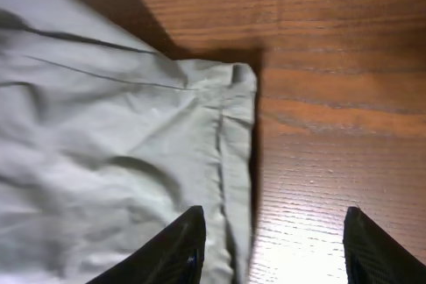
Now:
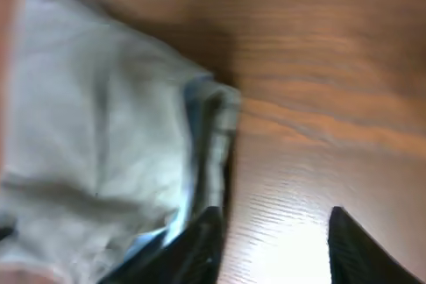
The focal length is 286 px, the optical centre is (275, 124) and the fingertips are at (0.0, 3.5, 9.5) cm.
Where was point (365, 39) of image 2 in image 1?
[339, 23]
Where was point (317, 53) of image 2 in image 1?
[292, 40]
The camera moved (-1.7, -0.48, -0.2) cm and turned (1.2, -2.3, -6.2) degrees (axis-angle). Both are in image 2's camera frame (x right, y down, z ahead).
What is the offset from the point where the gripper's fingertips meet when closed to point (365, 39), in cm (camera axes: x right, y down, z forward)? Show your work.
Same point in image 1: (339, 23)
Lens distortion: small
With the camera's turn undone = (339, 23) rotated by (-1.2, 2.3, 6.2) degrees = (361, 37)
Disparity in x = 361 - 365 = -4 px, too small to triangulate
Depth ≈ 22.1 cm
Right of the camera = (x - centre x) · depth / focal length = (365 - 275) · 22.1 / 286 = 7.0 cm
Down from the camera = (y - centre y) · depth / focal length = (39 - 124) · 22.1 / 286 = -6.6 cm
From the fingertips = (right, down, depth) - fingertips = (7.0, -6.6, 22.1) - (0.0, 3.5, 9.5) = (7.0, -10.1, 12.6) cm
Would closing now pinch that exact spot? no
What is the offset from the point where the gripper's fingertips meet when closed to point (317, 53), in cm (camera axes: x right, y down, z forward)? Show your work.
Same point in image 1: (292, 40)
Lens distortion: small
With the camera's turn undone = (292, 40) rotated by (-1.2, 2.3, 6.2) degrees = (312, 49)
Disparity in x = 312 - 317 = -5 px, too small to triangulate
Depth ≈ 23.4 cm
Right of the camera = (x - centre x) · depth / focal length = (317 - 275) · 23.4 / 286 = 3.4 cm
Down from the camera = (y - centre y) · depth / focal length = (53 - 124) · 23.4 / 286 = -5.8 cm
From the fingertips = (right, down, depth) - fingertips = (3.4, -5.8, 23.4) - (0.0, 3.5, 9.5) = (3.4, -9.3, 13.9) cm
Would closing now pinch that exact spot? no
